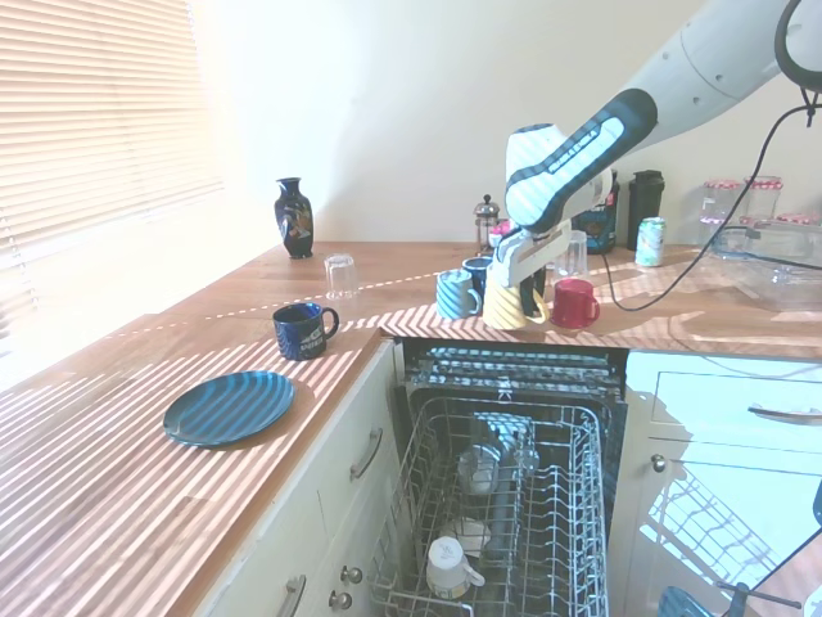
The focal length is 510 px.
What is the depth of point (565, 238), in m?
0.97
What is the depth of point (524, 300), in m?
0.98
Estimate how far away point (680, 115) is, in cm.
58.0
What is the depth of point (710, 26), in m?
0.52
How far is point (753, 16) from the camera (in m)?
0.49
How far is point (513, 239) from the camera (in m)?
0.88
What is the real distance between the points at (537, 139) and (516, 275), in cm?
22.9
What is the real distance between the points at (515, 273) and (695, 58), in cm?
42.2
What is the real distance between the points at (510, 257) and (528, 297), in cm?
13.4
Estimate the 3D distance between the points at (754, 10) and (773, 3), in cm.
1.5
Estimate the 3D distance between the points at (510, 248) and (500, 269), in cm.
4.0
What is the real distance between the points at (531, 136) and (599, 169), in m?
0.19
